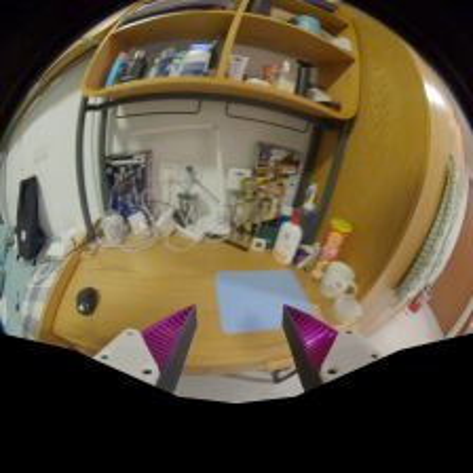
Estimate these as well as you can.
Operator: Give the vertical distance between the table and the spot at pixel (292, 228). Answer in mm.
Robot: 141 mm
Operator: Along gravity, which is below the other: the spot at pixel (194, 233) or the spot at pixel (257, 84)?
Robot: the spot at pixel (194, 233)
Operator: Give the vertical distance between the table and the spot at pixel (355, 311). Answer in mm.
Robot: 41 mm
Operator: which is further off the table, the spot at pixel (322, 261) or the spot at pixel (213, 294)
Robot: the spot at pixel (322, 261)
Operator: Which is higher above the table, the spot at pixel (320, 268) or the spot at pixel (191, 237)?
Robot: the spot at pixel (320, 268)
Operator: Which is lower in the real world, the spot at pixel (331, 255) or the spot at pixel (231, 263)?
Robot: the spot at pixel (231, 263)
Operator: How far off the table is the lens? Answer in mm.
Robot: 412 mm
